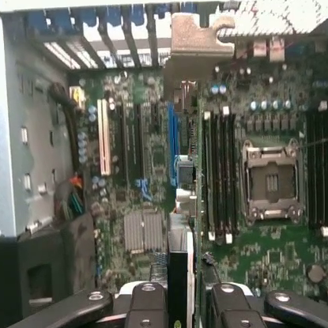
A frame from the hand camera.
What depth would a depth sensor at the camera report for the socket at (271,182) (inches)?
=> 14.6 inches.
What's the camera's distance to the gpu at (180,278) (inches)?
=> 4.8 inches.
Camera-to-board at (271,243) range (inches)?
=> 14.8 inches.
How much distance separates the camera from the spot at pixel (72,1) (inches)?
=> 8.7 inches.
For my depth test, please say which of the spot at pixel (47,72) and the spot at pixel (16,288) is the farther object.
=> The spot at pixel (47,72).
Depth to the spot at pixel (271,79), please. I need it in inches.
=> 14.0 inches.
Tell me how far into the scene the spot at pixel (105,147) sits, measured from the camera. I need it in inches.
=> 14.2 inches.
